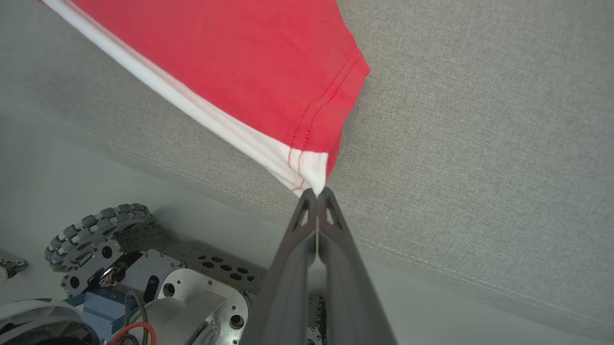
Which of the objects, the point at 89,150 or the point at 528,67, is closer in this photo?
the point at 528,67

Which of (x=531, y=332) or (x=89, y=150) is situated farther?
(x=89, y=150)

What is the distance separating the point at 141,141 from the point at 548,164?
0.38m

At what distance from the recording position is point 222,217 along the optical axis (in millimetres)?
242

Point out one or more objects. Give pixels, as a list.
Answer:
- garment (249, 67)

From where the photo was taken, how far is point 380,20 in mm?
200

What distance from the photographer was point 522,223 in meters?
0.20

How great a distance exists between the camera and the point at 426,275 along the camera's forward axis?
220 mm

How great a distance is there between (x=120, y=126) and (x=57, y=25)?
12.5 centimetres

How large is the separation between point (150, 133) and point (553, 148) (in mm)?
372

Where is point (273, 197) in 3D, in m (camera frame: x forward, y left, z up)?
(0.228, 0.032, -0.025)

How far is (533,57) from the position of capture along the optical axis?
0.641ft

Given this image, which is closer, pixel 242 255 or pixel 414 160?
pixel 414 160

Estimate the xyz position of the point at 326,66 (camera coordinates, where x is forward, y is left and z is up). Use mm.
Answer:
(184, -16, 83)

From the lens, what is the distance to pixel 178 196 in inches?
9.64

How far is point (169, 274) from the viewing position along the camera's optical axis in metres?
0.21

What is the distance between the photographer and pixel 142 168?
24.4 centimetres

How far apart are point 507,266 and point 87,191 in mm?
435
